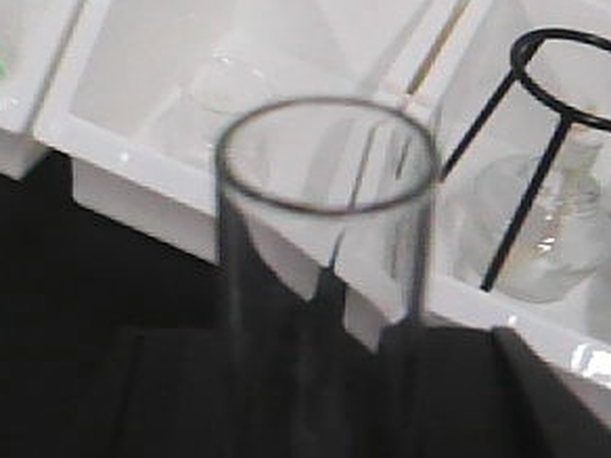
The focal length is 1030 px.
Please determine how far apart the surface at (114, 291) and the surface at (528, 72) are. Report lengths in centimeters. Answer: 23.4cm or so.
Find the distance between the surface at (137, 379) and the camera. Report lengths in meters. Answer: That's 0.102m.
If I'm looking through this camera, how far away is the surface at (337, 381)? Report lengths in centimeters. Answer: About 9.9cm from the camera.
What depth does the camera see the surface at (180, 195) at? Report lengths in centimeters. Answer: Maybe 47.3cm.
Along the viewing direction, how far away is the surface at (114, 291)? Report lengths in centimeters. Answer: Around 49.8cm.
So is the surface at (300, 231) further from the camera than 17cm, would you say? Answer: No.
